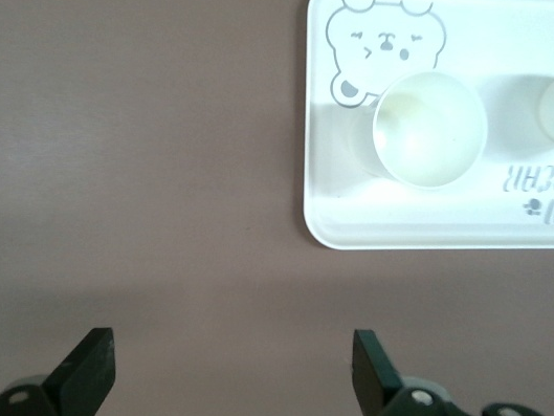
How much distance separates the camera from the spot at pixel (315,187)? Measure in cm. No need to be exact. From the lens, the spot at pixel (315,187) is about 34 centimeters away.
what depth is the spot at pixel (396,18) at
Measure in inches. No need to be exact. The z-distance from the camera to the spot at pixel (396,18) is 13 inches.
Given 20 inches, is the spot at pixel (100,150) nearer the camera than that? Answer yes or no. yes
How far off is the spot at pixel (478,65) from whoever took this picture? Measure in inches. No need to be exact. From where the picture was taken, the spot at pixel (478,65) is about 14 inches away.
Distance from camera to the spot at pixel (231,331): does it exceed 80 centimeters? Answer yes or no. no
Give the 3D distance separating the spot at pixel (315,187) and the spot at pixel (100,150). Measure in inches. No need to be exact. The distance from the spot at pixel (315,187) to the spot at pixel (100,150) is 7 inches.
